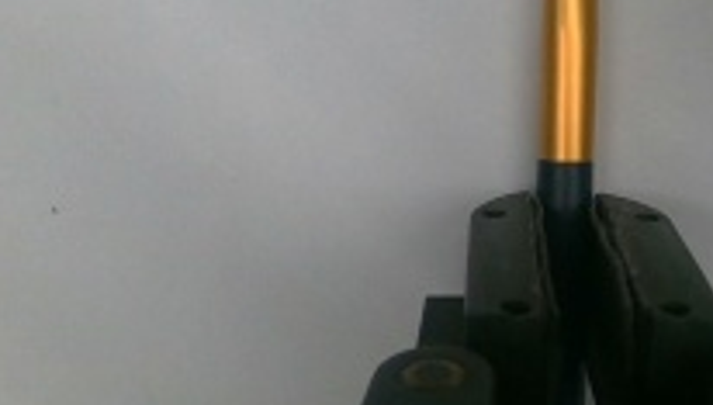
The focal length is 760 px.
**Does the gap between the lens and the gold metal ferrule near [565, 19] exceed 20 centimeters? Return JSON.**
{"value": false}

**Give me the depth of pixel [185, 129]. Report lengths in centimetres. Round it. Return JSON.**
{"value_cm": 11}

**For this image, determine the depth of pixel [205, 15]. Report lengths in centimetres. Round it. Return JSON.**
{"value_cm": 11}

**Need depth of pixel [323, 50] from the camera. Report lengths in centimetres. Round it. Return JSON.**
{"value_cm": 11}

